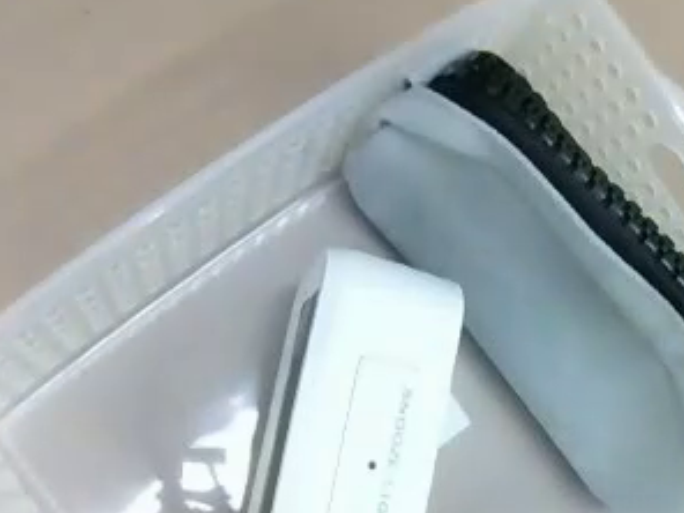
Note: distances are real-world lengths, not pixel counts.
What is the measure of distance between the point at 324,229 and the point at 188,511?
0.390 feet

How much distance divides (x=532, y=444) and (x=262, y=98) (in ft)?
0.58

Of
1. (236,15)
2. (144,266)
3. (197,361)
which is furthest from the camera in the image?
(236,15)

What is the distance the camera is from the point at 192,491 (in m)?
0.30

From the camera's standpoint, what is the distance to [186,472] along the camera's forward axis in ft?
0.98

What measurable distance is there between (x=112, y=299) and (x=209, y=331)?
0.04 m

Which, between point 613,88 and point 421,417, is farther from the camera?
point 613,88

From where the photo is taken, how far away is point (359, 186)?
309 millimetres

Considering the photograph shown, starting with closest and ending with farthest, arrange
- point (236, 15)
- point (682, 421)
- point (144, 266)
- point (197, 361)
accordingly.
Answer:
point (682, 421) < point (144, 266) < point (197, 361) < point (236, 15)

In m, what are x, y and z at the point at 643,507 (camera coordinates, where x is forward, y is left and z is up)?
(0.267, -0.105, -0.085)

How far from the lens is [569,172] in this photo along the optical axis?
24.8 centimetres

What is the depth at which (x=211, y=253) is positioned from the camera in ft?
1.02

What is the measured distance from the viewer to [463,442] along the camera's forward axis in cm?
31.0

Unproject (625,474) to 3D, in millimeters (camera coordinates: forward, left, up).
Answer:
(270, -98, -74)

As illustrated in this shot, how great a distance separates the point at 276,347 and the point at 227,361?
1.9 centimetres

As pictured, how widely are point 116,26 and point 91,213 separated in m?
0.08

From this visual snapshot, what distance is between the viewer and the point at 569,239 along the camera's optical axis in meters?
0.25

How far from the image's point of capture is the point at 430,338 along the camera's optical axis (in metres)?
0.26

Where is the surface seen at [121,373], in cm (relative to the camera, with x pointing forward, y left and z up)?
(30.6, 8.4, -4.2)

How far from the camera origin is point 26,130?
329 mm

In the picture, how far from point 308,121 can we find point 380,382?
8.5 centimetres

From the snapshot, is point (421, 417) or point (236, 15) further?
point (236, 15)
